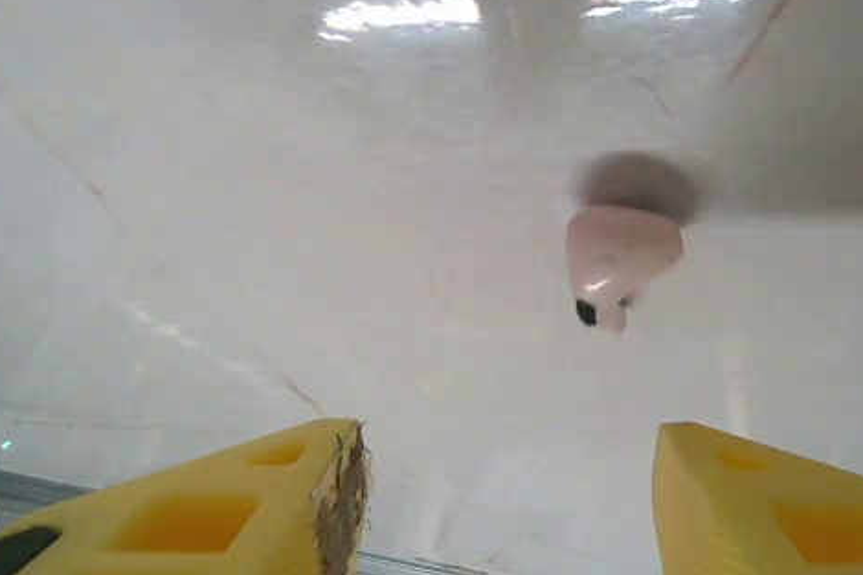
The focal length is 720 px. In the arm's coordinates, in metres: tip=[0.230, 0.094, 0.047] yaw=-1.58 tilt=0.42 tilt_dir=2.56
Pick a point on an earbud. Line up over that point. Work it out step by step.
Earbud: at (619, 248)
Spot straight below the gripper: (561, 249)
Error right in the image ≈ 0.009 m
Error up in the image ≈ 0.014 m
Image right, in the arm's axes = (cos(yaw), sin(yaw)) = (cos(-1.58), sin(-1.58)) = (-0.009, -1.000)
Image up, in the arm's axes = (-sin(yaw), cos(yaw)) = (1.000, -0.009)
Move = error right × image right + error up × image up = 0.009 × (-0.009, -1.000) + 0.014 × (1.000, -0.009) = (0.014, -0.009) m
New position = tip + move = (0.230, 0.094) + (0.014, -0.009) = (0.244, 0.085) m
Distance to move = √(0.014² + (-0.009)²) = 0.017 m
Already lined up (within 0.02 m)? 0.017 < 0.02, so yes
